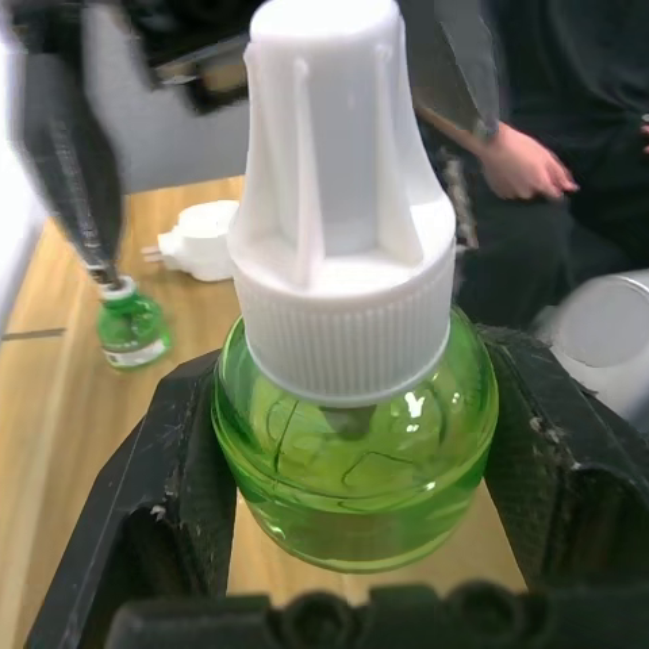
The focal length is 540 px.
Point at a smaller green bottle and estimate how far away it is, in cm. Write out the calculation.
Location: (131, 331)
Edges: (98, 334), (162, 311)
Apparent size = √((162 − 98)² + (334 − 311)²) = 68 px
Physical size ≈ 3.9 cm
Distance = focal length × physical size / apparent size = 540 × 3.9 / 68 = 31.0 cm
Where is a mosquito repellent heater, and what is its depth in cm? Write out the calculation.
Location: (198, 242)
Edges: (186, 272), (192, 205)
Apparent size = √((192 − 186)² + (272 − 205)²) = 67 px
Physical size ≈ 4.9 cm
Distance = focal length × physical size / apparent size = 540 × 4.9 / 67 = 39.5 cm
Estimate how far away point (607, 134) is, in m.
0.879
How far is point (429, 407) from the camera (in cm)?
6.9
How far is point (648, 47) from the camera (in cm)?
87.6
